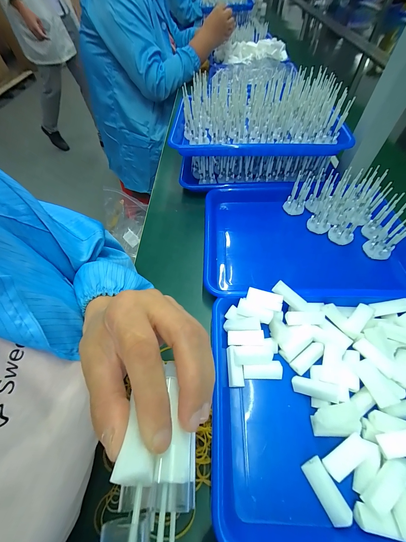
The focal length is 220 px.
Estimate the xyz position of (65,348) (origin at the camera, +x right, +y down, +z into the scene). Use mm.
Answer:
(-118, 66, 186)

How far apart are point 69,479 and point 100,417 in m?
0.122

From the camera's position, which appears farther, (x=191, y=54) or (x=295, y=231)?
(x=191, y=54)

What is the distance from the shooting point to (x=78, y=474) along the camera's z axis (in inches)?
7.18

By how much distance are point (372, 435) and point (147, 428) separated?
0.251m

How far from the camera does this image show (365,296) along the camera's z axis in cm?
29.8

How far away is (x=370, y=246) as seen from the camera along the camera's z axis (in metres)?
0.356

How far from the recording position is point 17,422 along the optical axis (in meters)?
0.154

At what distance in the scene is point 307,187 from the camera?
39.0cm

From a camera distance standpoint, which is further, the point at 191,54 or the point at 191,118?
the point at 191,54

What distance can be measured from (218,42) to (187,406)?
1401 mm

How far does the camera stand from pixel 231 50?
3.231ft

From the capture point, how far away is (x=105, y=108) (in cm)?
100.0

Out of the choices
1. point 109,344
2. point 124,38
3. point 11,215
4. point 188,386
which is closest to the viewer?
point 188,386

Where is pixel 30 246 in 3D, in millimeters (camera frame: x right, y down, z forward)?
(-168, -24, 213)

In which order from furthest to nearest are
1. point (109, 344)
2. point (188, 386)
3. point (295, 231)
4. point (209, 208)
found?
1. point (209, 208)
2. point (295, 231)
3. point (109, 344)
4. point (188, 386)

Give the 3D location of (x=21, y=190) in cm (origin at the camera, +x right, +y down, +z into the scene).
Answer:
(-17.8, -7.9, 21.4)

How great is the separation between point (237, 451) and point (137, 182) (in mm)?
1273

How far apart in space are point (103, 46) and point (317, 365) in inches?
48.37

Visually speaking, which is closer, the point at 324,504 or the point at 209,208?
the point at 324,504

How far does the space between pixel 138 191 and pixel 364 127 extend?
1119 millimetres

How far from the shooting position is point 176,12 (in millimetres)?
1560

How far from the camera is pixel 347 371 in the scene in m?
0.258
